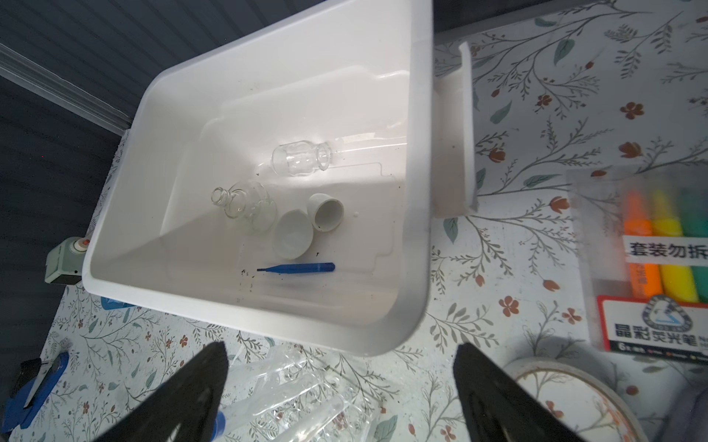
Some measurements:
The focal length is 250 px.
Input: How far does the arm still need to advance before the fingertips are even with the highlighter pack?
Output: 10.4 cm
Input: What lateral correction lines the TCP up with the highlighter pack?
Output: Right 24.1 cm
